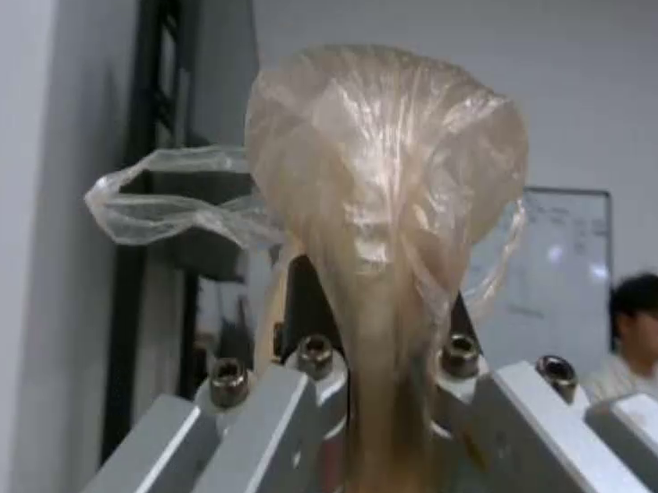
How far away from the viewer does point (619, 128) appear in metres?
3.14

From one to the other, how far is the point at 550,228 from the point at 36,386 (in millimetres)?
3086

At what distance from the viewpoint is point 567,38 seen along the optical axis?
3.19 m

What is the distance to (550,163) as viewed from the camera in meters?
3.10

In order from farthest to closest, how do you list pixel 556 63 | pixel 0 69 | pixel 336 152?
pixel 556 63
pixel 0 69
pixel 336 152

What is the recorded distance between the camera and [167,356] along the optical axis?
49.59 inches

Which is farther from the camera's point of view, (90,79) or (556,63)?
(556,63)

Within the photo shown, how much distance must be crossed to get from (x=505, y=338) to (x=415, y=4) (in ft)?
6.14

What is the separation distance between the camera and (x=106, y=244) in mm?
843

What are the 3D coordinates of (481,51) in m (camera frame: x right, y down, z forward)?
(1.099, -1.054, 3.157)

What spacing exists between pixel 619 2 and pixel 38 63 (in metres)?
3.83

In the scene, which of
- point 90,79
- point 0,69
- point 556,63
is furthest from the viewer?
point 556,63

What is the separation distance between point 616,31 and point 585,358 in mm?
1805

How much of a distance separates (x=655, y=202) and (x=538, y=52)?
1.15 meters

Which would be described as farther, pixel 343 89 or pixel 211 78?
pixel 211 78

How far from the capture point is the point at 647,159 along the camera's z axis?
3133 mm

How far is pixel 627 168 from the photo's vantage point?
10.241 ft

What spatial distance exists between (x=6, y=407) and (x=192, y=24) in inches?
19.45

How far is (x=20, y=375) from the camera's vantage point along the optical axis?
61.8cm

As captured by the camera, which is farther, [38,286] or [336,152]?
[38,286]

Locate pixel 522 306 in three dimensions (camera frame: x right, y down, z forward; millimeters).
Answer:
(1292, 298, 2936)

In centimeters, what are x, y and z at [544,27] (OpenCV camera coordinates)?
(157.0, -119.9, 319.4)

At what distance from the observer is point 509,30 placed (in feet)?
10.43
